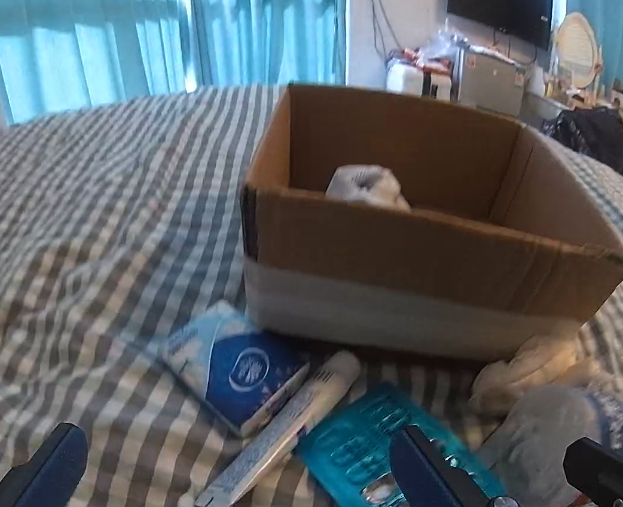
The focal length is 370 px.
Distance, the spot at (453, 311) to the spot at (320, 37), in cm? It's about 228.3 centimetres.
how far away is the spot at (318, 111) from the camera in this shot
Report lengths in cm. Estimated at 30.0 centimetres.
the depth at the spot at (453, 311), in cm? The spot at (453, 311) sits about 17.8 centimetres away.
From this vantage point, how far off is the spot at (320, 37), in cm? It's 200.5 centimetres away.
